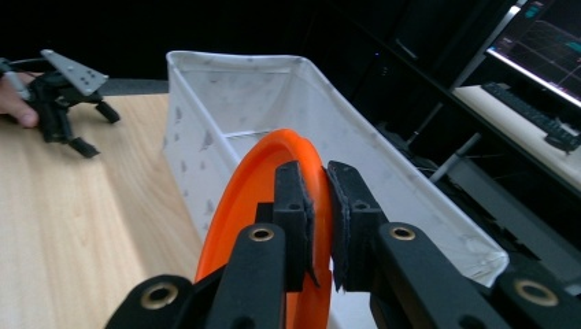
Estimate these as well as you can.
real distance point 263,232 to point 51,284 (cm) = 41
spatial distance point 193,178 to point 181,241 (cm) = 10
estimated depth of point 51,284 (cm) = 35
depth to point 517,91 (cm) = 151
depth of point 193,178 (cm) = 43
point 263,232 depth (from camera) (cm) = 7
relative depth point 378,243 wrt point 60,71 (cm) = -35
